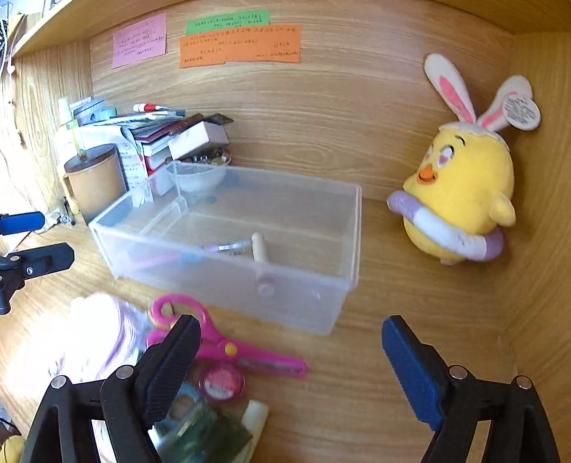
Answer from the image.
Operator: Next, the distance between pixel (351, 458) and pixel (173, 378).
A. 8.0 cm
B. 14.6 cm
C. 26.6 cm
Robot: B
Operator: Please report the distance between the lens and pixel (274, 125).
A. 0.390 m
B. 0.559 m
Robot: A
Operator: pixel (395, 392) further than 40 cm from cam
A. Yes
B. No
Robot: B
